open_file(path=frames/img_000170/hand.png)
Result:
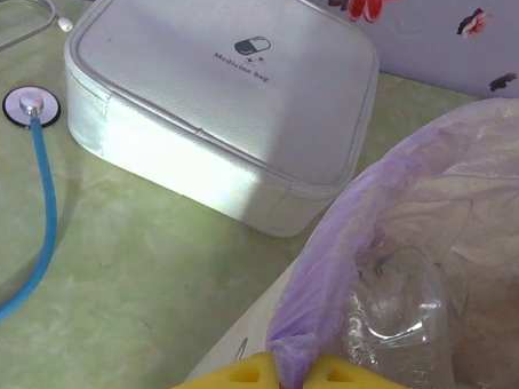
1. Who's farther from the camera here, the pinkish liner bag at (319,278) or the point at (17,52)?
The point at (17,52)
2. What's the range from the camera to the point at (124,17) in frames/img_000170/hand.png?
0.383 meters
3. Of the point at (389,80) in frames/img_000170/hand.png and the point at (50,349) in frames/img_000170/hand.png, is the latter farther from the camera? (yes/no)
No
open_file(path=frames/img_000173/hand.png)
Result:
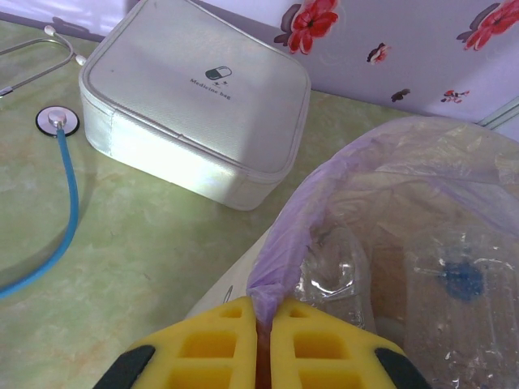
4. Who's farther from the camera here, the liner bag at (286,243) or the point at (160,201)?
The point at (160,201)
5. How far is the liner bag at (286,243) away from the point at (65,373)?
0.311 meters
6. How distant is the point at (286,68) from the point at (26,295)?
0.416 meters
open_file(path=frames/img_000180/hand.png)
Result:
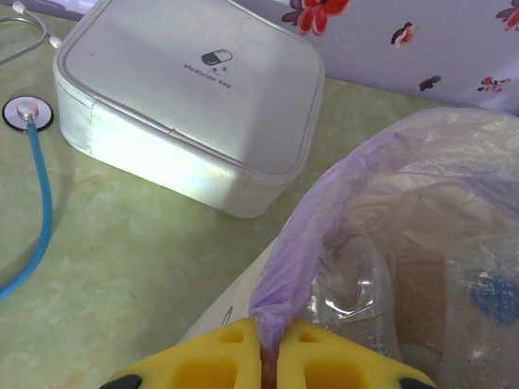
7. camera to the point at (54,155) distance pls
0.385 meters
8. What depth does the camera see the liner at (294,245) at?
0.098 meters
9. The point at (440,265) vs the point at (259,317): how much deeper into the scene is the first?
0.130 meters
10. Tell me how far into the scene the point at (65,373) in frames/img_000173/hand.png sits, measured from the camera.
0.292 meters
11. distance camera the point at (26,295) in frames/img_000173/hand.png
0.305 meters
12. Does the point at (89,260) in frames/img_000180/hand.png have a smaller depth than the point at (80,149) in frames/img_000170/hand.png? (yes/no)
Yes
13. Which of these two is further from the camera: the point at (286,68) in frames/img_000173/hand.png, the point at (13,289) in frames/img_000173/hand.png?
The point at (286,68) in frames/img_000173/hand.png
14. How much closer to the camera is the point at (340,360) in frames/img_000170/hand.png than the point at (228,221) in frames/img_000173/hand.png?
0.341 meters
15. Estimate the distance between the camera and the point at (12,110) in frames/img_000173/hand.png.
0.374 meters
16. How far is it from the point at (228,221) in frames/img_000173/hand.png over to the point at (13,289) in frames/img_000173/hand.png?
0.236 meters
